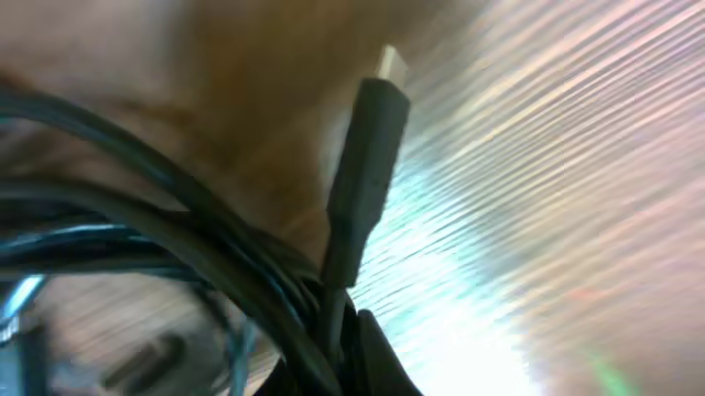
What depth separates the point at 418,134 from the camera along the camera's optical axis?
9.4cm

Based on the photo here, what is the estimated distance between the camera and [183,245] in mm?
85

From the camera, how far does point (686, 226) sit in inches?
4.81

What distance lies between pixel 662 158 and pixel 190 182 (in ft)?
0.447

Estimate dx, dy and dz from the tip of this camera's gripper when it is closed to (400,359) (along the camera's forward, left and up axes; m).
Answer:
(0.045, -0.020, -0.029)

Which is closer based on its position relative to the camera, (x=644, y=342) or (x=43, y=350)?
(x=43, y=350)

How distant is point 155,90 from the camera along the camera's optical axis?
82 millimetres

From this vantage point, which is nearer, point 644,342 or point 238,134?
point 238,134

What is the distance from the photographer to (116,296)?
11.1cm

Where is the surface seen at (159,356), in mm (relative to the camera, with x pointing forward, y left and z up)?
(126, 67, -57)

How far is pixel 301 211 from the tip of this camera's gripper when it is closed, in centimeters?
3.4

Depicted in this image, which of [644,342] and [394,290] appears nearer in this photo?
[394,290]

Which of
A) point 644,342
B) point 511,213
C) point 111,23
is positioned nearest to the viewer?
point 111,23

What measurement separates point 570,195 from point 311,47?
0.089m

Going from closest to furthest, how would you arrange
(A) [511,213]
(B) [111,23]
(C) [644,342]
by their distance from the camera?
(B) [111,23] → (A) [511,213] → (C) [644,342]

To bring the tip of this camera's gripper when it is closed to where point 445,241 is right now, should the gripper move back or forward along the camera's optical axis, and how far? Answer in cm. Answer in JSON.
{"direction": "forward", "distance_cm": 1.9}

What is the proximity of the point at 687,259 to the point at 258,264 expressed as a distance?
0.503 feet

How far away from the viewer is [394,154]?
3.26 inches

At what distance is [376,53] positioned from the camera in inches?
3.28

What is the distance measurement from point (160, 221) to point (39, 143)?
35mm

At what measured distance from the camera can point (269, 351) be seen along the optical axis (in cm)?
13.0

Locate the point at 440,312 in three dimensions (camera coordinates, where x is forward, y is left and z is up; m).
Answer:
(0.129, -0.033, -0.042)

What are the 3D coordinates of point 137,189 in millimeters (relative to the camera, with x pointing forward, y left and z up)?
(94, 56, 2)

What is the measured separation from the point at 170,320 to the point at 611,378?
0.193 metres

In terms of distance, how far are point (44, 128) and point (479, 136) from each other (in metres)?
0.109

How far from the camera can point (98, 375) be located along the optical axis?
5.00 inches

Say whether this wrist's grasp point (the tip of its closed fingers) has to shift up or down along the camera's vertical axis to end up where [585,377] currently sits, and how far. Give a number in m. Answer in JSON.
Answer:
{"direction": "down", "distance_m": 0.048}
